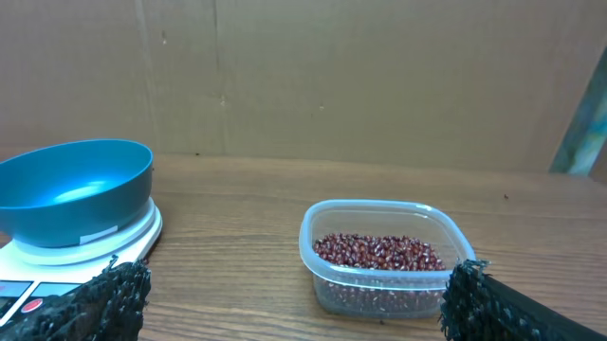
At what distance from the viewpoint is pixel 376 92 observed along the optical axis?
56.4 centimetres

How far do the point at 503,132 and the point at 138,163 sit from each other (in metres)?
0.624

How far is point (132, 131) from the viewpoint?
629mm

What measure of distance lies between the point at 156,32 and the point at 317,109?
0.318 metres

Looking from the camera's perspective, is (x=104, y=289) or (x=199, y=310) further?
(x=199, y=310)

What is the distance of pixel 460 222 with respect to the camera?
1.465 ft

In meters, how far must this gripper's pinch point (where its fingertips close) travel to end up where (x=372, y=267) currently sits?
0.223

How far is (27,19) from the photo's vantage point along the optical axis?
549 millimetres

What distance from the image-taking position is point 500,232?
16.75 inches

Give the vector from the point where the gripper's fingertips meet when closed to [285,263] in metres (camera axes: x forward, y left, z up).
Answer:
(0.265, 0.018, -0.076)

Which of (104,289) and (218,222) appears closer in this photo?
(104,289)

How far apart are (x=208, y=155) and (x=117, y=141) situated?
0.764 feet

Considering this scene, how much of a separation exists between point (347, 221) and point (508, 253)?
218 millimetres

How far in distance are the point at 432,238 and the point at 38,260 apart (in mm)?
407

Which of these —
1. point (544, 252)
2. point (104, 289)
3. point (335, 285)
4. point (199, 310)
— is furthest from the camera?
point (544, 252)

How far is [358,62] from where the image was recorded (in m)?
0.543

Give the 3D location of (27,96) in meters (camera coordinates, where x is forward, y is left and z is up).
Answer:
(0.611, 0.548, 0.146)

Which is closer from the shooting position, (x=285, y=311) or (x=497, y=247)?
(x=285, y=311)

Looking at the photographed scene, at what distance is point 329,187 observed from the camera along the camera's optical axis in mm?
531

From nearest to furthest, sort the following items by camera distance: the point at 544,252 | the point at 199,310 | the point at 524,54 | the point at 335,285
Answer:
the point at 335,285, the point at 199,310, the point at 544,252, the point at 524,54

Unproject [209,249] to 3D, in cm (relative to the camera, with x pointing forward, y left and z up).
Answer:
(37.9, 11.3, -9.9)

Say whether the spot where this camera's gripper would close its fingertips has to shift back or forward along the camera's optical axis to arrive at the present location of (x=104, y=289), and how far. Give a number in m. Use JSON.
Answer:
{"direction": "back", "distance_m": 0.020}

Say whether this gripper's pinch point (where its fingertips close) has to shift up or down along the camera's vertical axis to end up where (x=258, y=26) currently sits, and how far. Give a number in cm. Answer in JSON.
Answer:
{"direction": "up", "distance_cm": 28.1}

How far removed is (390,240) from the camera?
0.343 metres

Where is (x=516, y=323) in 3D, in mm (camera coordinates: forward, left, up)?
(67, -48, -34)

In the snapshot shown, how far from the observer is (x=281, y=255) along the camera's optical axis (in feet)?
1.226

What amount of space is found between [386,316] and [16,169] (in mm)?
439
